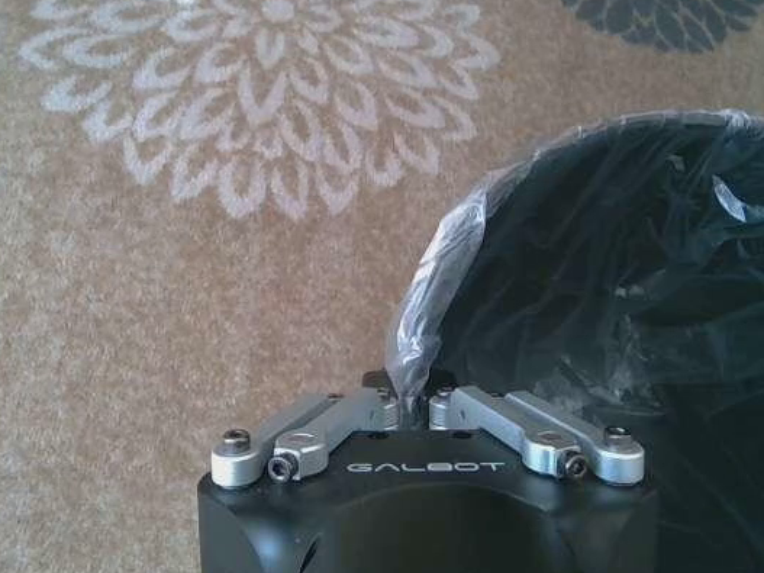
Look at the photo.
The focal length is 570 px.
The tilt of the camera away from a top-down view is 19°.
